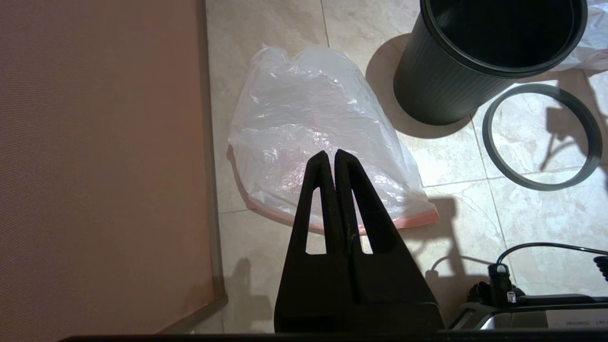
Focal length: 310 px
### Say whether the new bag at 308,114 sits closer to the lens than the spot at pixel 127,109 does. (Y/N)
N

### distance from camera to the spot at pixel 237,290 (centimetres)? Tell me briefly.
The spot at pixel 237,290 sits 63.9 centimetres from the camera.

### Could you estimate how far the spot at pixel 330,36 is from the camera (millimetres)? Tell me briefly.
Along the camera's viewing axis, the spot at pixel 330,36 is 792 millimetres out.

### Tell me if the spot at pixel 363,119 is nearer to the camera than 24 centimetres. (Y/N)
N

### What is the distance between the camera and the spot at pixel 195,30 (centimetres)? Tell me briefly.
In this image, the depth of the spot at pixel 195,30 is roughly 69.0 centimetres.

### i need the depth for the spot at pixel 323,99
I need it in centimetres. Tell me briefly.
Relative to the camera, the spot at pixel 323,99 sits at a depth of 55.2 centimetres.

